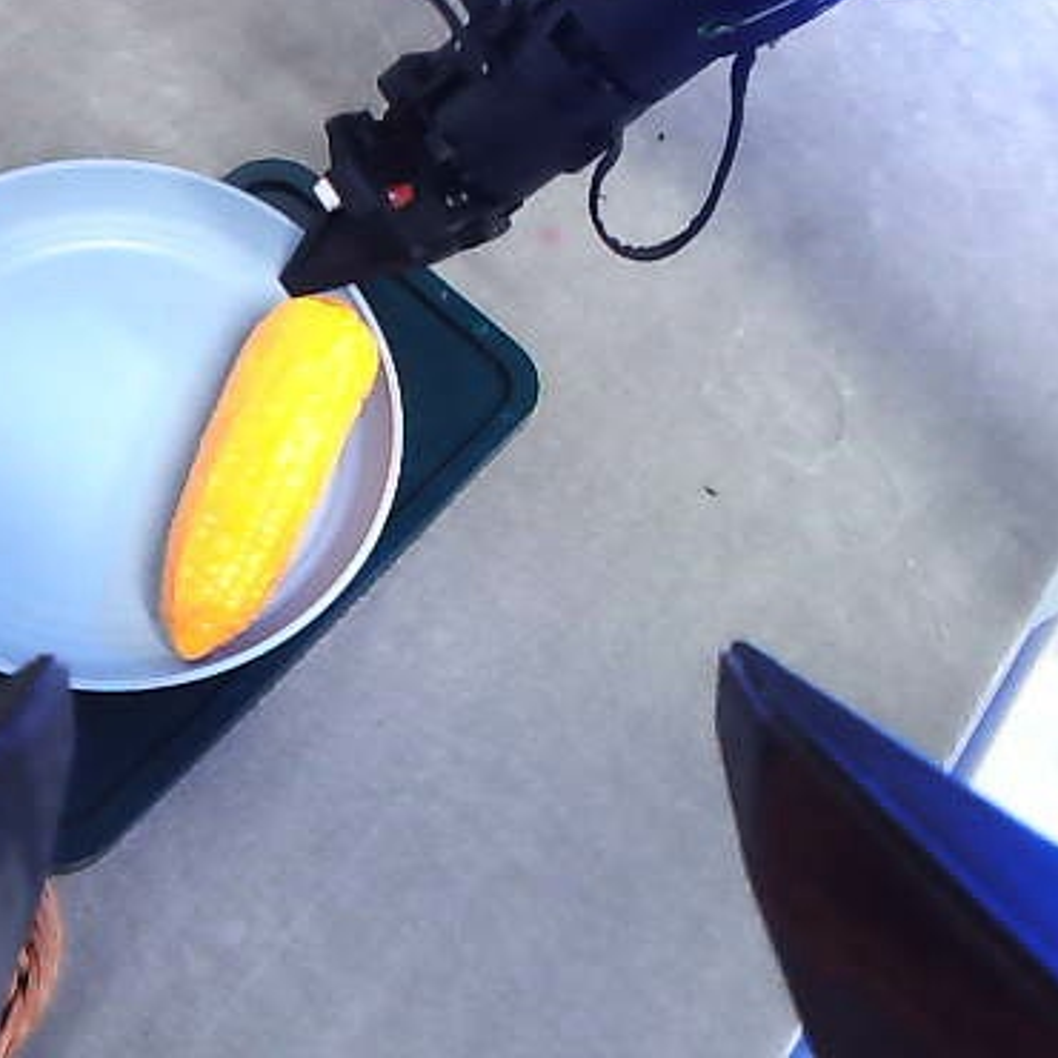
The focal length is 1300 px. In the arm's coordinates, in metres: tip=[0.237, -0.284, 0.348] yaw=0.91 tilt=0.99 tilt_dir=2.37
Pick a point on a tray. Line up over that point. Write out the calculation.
Tray: at (464, 387)
Spot straight below the gripper: below the image
Offset right in the image ≈ 0.077 m
Offset up in the image ≈ 0.259 m
Image right, in the arm's axes = (cos(yaw), sin(yaw)) = (cos(0.91), sin(0.91)) = (0.614, 0.790)
Image up, in the arm's axes = (-sin(yaw), cos(yaw)) = (-0.790, 0.614)
Move = offset right × image right + offset up × image up = 0.077 × (0.614, 0.790) + 0.259 × (-0.790, 0.614) = (-0.157, 0.220) m
Target = tip + move = (0.237, -0.284) + (-0.157, 0.220) = (0.080, -0.064) m
Length of the move = √((-0.157)² + 0.220²) = 0.270 m
Already lined up (within 0.02 m)? 0.270 ≥ 0.02, so no
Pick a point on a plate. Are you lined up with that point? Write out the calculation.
Plate: at (10, 430)
Spot straight below the gripper: below the image
Offset right in the image ≈ -0.097 m
Offset up in the image ≈ 0.216 m
Image right, in the arm's axes = (cos(yaw), sin(yaw)) = (cos(0.91), sin(0.91)) = (0.614, 0.790)
Image up, in the arm's axes = (-sin(yaw), cos(yaw)) = (-0.790, 0.614)
Move = offset right × image right + offset up × image up = -0.097 × (0.614, 0.790) + 0.216 × (-0.790, 0.614) = (-0.230, 0.056) m
Target = tip + move = (0.237, -0.284) + (-0.230, 0.056) = (0.007, -0.228) m
Length of the move = √((-0.230)² + 0.056²) = 0.237 m
Lined up (within 0.02 m)? 0.237 ≥ 0.02, so no
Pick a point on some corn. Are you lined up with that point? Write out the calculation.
Corn: at (270, 473)
Spot straight below the gripper: below the image
Offset right in the image ≈ -0.002 m
Offset up in the image ≈ 0.187 m
Image right, in the arm's axes = (cos(yaw), sin(yaw)) = (cos(0.91), sin(0.91)) = (0.614, 0.790)
Image up, in the arm's axes = (-sin(yaw), cos(yaw)) = (-0.790, 0.614)
Move = offset right × image right + offset up × image up = -0.002 × (0.614, 0.790) + 0.187 × (-0.790, 0.614) = (-0.149, 0.113) m
Target = tip + move = (0.237, -0.284) + (-0.149, 0.113) = (0.088, -0.171) m
Length of the move = √((-0.149)² + 0.113²) = 0.187 m
Lined up (within 0.02 m)? 0.187 ≥ 0.02, so no
